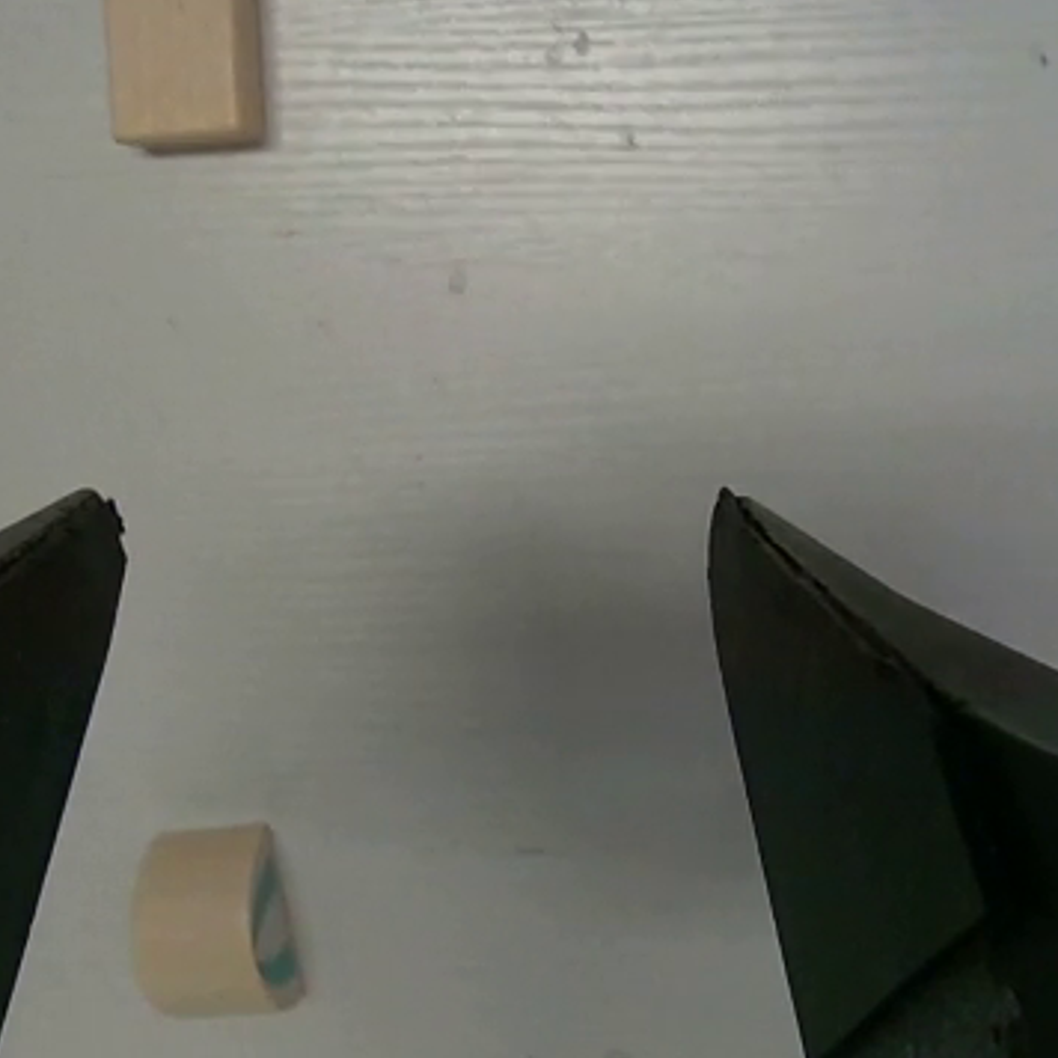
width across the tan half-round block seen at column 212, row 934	3.4 cm.
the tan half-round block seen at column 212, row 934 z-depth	25.7 cm.
